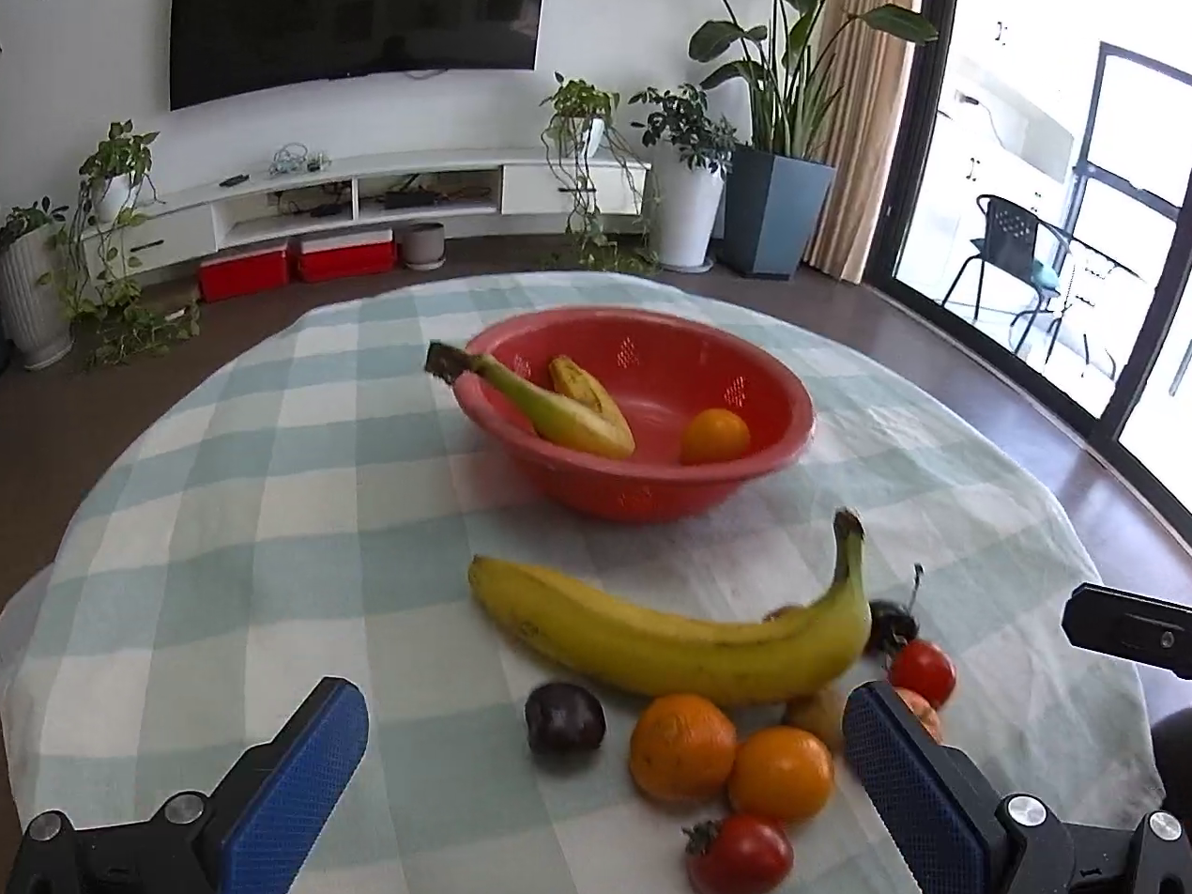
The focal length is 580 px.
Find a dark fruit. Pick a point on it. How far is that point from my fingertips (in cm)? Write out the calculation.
Where the fingertips would meet: at (604, 672), depth ≈ 13.1 cm
Dark fruit: at (566, 716), depth ≈ 20.6 cm
Forward = object depth - fingertip depth = 20.6 - 13.1 = 7.5 cm
Right of the fingertips ≈ -1.4 cm
Down from the fingertips ≈ 3.8 cm
Total distance = sqrt(forward^2 + right^2 + down^2) = sqrt(7.5^2 + (-1.4)^2 + 3.8^2) = 8.5 cm
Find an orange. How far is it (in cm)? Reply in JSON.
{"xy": [680, 738], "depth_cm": 19.2}
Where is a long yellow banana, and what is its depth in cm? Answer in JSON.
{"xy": [566, 374], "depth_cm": 37.0}
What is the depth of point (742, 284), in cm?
216.5
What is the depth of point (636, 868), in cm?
18.2
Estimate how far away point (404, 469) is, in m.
0.330
